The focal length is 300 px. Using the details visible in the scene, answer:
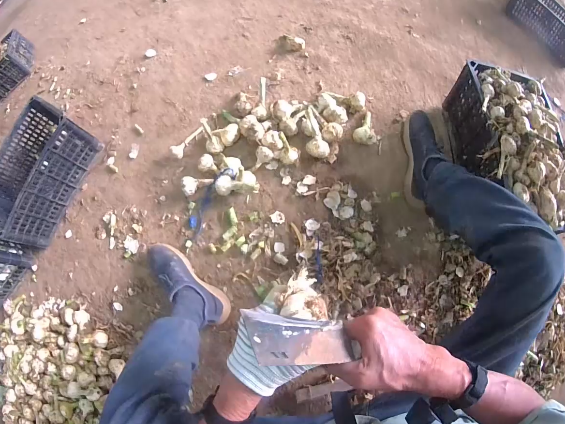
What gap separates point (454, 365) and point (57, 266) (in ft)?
3.618

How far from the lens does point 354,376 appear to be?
24.9 centimetres

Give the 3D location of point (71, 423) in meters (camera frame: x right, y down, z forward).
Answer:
(-0.572, 0.591, 0.509)

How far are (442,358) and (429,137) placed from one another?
0.633 metres

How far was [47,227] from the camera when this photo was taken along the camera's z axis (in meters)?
0.788

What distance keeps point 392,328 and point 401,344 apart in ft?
0.065

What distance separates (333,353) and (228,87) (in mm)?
871

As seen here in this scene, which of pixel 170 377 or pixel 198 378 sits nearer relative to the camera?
pixel 170 377

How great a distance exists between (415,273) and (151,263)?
716mm

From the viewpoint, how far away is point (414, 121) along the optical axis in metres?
0.747

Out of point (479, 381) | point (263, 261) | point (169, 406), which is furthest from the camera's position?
point (263, 261)

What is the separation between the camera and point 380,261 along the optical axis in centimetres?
71.1

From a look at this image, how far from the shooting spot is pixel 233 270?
74.5 centimetres

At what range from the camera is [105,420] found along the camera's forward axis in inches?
10.98

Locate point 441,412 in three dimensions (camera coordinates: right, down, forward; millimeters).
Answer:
(184, 212, 235)

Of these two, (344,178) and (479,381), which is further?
(344,178)

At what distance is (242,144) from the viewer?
32.81 inches

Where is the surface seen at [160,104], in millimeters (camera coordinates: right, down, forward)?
(-404, -374, 903)

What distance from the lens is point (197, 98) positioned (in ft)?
2.945

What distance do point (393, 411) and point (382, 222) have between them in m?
0.477

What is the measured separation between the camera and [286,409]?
0.647 metres

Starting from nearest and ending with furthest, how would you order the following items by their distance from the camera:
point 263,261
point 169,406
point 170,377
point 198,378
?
1. point 169,406
2. point 170,377
3. point 198,378
4. point 263,261
